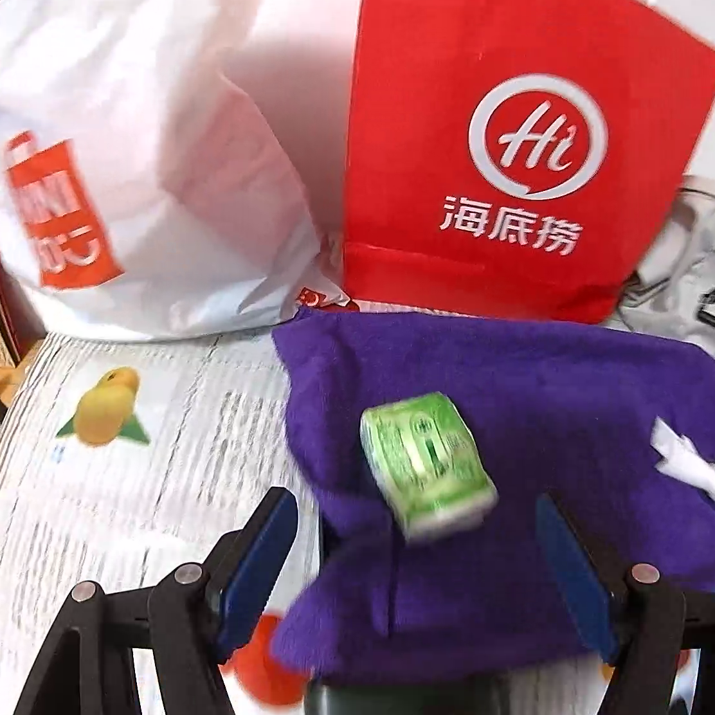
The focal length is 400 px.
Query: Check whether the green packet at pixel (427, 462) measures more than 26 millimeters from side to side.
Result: Yes
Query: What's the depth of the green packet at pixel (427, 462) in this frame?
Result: 20.3 centimeters
